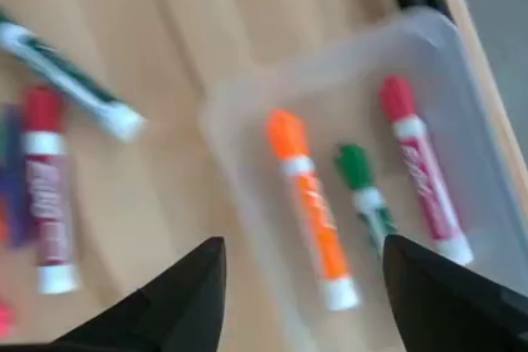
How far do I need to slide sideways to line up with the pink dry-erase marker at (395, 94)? 2.4 inches right.
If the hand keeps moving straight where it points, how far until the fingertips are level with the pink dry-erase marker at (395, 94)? 5.9 inches.
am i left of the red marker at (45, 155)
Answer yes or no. No.
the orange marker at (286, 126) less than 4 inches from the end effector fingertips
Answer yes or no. No.
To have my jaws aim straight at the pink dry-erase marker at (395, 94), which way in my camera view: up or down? Up.
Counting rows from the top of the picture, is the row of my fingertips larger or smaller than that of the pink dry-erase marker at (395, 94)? Larger.
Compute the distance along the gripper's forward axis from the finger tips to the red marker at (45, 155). 5.1 inches.
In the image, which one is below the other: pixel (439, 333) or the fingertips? Pixel (439, 333).
